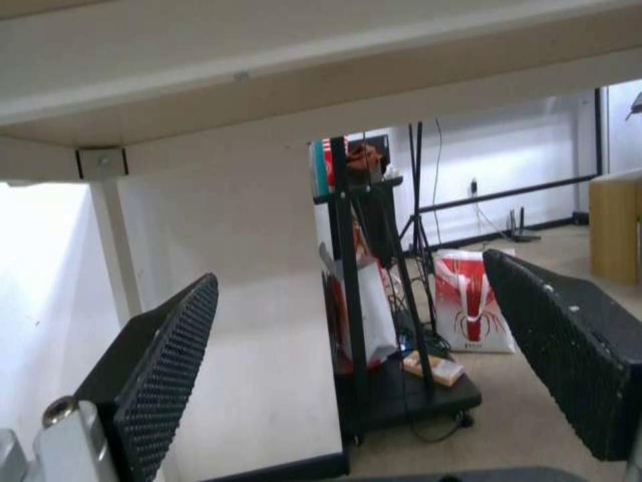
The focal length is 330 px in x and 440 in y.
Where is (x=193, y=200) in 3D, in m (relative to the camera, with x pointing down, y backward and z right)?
(-0.085, -0.803, -0.319)

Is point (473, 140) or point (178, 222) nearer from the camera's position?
point (178, 222)

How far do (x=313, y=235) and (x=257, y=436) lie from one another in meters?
0.442

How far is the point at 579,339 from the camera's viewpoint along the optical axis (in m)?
0.076

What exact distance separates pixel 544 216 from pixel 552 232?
14.3cm

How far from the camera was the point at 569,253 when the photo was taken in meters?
2.294

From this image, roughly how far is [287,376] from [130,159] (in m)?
0.540

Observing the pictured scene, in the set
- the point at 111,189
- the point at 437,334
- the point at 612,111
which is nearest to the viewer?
the point at 111,189

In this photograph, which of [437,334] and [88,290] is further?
[437,334]

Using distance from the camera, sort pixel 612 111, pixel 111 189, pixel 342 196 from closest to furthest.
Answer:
pixel 111 189, pixel 342 196, pixel 612 111

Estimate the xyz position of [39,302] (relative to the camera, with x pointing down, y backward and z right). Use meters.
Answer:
(0.107, -0.818, -0.723)

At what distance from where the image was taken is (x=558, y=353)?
8.4 centimetres

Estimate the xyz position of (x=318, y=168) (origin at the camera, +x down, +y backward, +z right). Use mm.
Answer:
(-176, -983, -13)

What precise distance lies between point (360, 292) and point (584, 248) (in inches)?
84.63

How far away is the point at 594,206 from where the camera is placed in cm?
181.3

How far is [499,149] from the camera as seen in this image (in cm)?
295.9

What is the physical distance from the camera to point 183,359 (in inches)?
4.03

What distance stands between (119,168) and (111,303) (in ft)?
1.011

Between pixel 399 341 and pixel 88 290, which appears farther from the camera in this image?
pixel 399 341

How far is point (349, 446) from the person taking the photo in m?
0.995

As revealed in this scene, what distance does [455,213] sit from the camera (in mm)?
2993

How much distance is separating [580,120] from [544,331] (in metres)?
3.637

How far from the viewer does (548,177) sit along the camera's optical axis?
2987 mm
